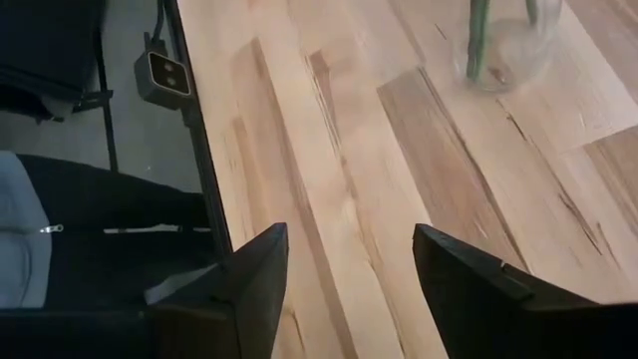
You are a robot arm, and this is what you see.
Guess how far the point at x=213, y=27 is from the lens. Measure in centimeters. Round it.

36

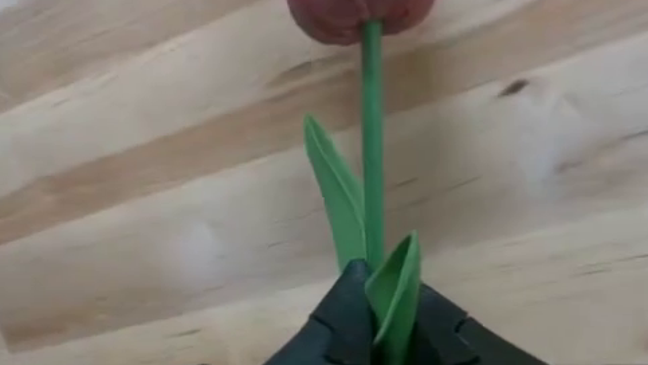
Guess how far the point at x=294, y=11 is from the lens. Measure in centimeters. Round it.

10

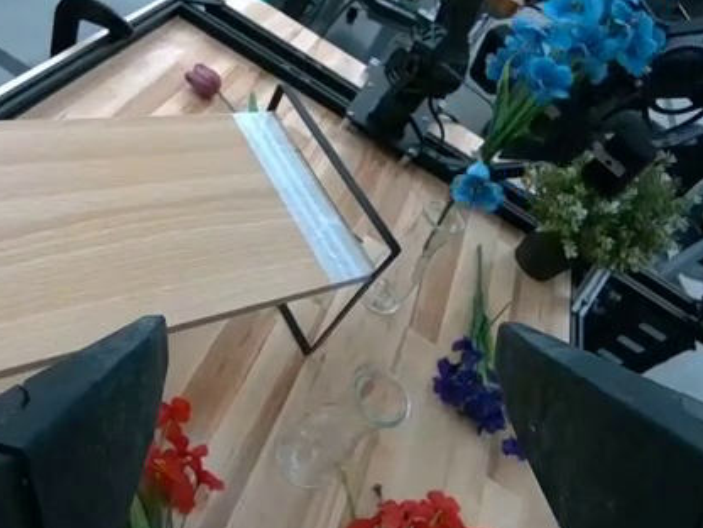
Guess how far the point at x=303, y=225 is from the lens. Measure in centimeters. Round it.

45

